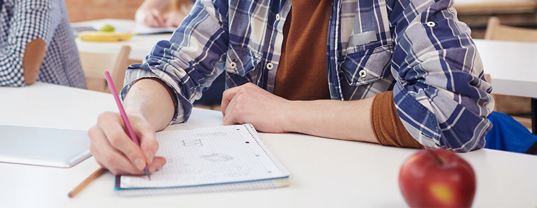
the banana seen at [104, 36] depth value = 189.4 cm
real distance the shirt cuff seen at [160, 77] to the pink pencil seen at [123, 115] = 23.5 cm
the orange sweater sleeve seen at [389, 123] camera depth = 91.2 cm
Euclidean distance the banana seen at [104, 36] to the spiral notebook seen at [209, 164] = 117.0 cm
